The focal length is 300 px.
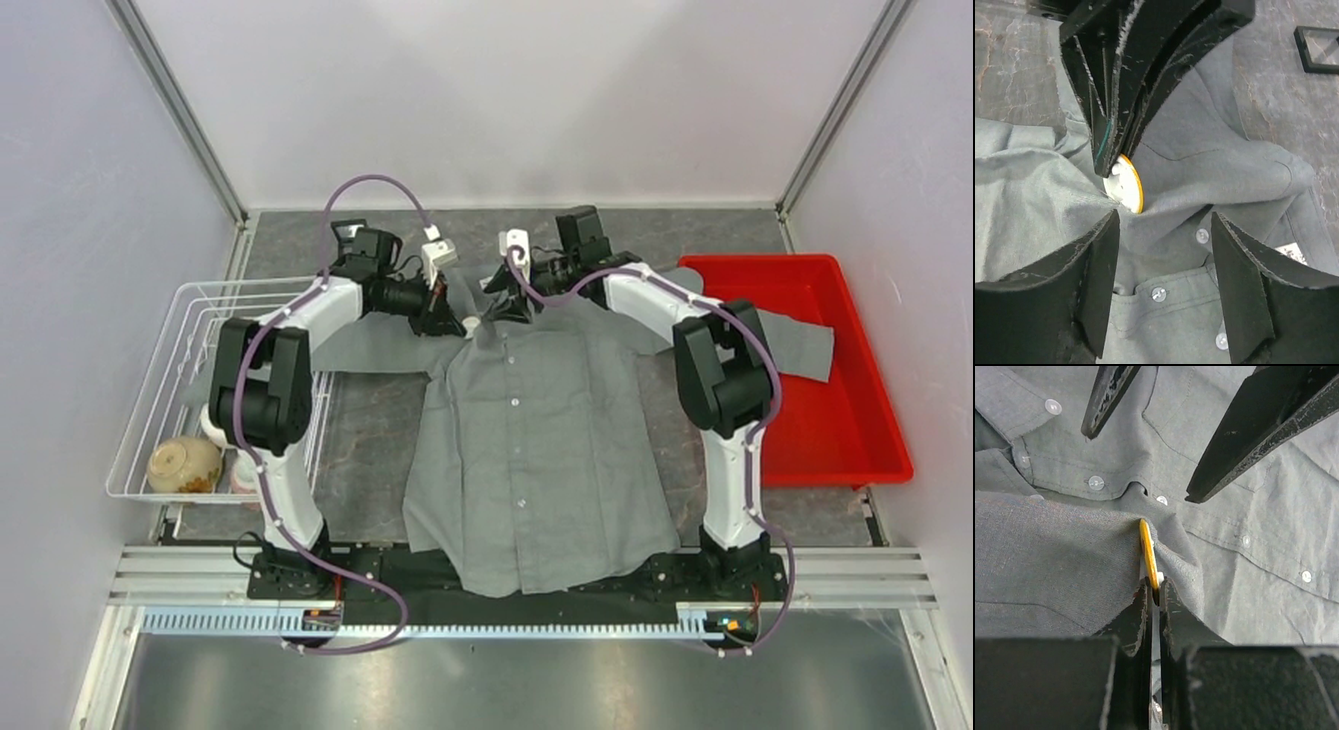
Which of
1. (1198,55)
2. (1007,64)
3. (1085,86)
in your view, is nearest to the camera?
(1198,55)

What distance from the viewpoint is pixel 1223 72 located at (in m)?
0.336

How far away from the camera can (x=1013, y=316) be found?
0.051 m

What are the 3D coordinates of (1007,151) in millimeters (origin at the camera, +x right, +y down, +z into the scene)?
(-121, -25, 245)

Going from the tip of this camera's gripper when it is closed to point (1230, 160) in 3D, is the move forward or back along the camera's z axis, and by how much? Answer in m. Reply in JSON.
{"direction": "forward", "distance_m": 0.058}

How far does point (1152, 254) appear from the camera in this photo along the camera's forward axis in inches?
9.69

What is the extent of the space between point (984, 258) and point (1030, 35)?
246 mm

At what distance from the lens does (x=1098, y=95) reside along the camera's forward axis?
0.162 metres

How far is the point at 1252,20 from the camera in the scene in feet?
0.386

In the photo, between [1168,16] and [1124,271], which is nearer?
[1168,16]

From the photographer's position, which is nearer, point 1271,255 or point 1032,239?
point 1271,255

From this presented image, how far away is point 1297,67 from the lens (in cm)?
35.9

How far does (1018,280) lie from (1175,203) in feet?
0.383

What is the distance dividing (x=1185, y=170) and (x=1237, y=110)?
150mm

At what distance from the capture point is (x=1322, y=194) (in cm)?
29.6

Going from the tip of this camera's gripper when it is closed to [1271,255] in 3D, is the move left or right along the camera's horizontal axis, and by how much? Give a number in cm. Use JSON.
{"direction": "right", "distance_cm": 3.1}

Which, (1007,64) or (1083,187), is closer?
(1083,187)

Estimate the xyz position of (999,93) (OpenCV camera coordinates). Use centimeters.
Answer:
(-15.9, -8.9, 30.4)

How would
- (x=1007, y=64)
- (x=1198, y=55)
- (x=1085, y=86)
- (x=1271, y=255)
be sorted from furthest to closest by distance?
1. (x=1007, y=64)
2. (x=1085, y=86)
3. (x=1198, y=55)
4. (x=1271, y=255)

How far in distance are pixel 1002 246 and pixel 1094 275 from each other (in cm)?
17.6

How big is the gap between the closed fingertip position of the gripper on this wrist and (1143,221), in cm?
3.7

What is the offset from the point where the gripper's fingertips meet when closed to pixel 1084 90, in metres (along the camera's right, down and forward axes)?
(-0.048, -0.076, 0.030)

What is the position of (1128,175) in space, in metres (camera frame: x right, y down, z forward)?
(-0.016, -0.004, 0.173)

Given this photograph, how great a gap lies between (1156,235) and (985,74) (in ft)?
0.841

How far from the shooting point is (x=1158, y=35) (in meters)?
0.118

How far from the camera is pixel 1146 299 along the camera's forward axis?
24.1 cm

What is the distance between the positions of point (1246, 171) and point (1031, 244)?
0.595 feet
